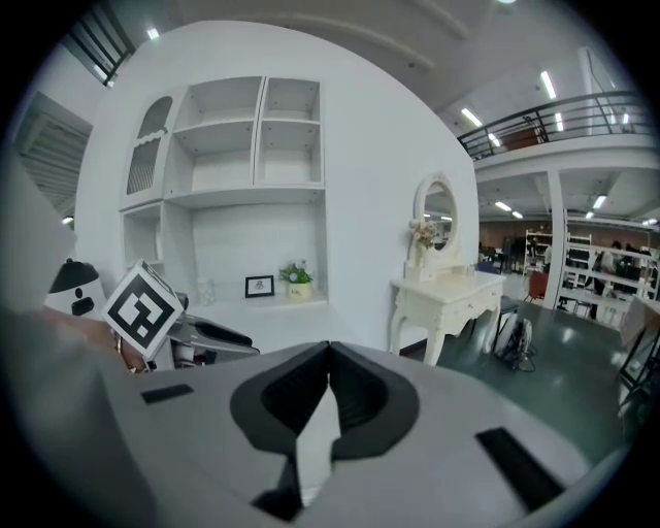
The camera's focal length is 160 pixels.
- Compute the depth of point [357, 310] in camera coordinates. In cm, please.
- 101.2 cm
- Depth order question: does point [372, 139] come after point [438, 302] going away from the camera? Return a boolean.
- true
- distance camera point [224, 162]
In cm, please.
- 64.4 cm
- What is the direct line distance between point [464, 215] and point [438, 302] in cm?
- 121.8 cm
